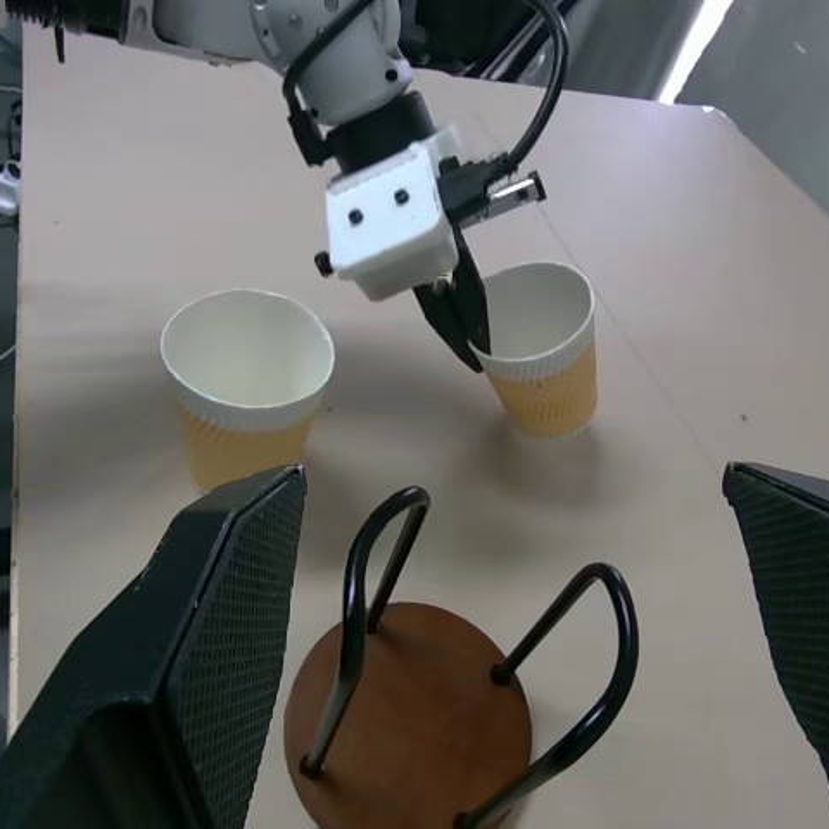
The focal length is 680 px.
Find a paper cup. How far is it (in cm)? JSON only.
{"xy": [247, 354], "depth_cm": 32.9}
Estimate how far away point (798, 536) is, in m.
0.084
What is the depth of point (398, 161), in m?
0.282
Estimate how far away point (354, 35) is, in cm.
27.9
